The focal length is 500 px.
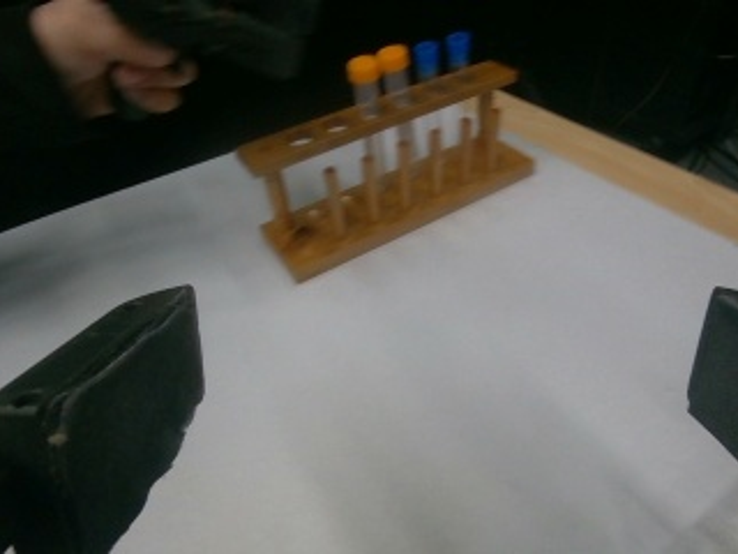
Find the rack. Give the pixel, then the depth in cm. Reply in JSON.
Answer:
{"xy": [395, 192], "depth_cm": 41.9}

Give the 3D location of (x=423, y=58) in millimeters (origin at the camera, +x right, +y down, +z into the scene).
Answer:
(41, -164, 374)

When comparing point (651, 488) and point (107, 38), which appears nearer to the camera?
point (651, 488)

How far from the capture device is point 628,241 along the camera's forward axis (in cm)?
37.1

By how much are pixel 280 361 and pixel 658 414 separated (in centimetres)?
22.4

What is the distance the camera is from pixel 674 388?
27.7cm

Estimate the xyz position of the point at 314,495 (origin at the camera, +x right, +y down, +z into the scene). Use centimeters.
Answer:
(-2.7, 11.2, 25.8)

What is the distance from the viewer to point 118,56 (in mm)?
294

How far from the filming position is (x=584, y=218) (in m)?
0.397

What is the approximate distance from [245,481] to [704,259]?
1.117 ft

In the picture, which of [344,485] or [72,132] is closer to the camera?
[344,485]

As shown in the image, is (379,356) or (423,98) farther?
(423,98)

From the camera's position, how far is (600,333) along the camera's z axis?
312 mm

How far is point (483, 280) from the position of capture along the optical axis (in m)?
0.357

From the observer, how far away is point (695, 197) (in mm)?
435

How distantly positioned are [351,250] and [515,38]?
1368mm

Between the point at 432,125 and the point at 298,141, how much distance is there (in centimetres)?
22.6

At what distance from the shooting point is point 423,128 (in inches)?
21.62
